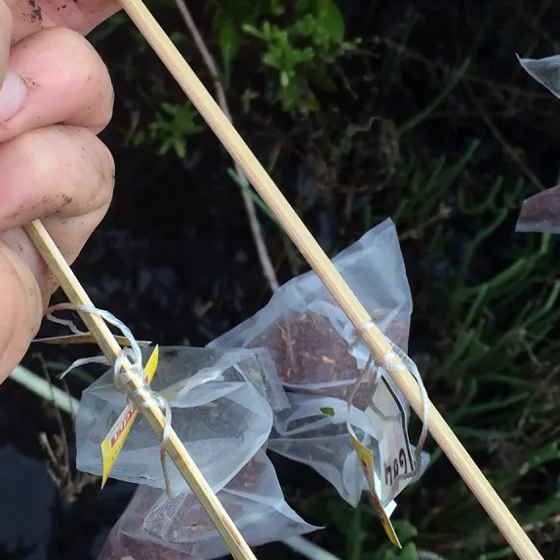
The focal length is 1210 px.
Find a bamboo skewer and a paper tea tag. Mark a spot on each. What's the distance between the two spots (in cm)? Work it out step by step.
Bamboo skewer: pixel (100, 324), depth ~ 26.1 cm
Paper tea tag: pixel (124, 424), depth ~ 26.2 cm
Difference in the image plane ~ 2.2 cm
Depth difference = 26.2 - 26.1 = 0.1 cm
Straight-line distance = sqrt(difference in the image plane**2 + depth difference**2) = sqrt(2.2**2 + 0.1**2) = 2.2 cm
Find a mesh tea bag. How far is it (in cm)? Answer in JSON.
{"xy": [335, 360], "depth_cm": 32.5}
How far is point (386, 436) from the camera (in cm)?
28.1
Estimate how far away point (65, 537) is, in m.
0.479
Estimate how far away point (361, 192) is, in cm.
48.6
